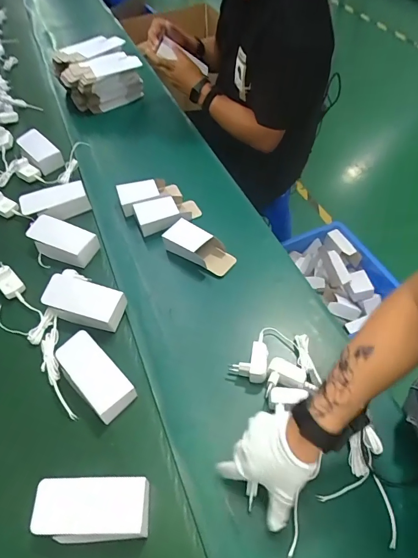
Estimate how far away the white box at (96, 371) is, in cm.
61.6
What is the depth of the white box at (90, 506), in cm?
50.5
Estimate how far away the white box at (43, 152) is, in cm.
101.0
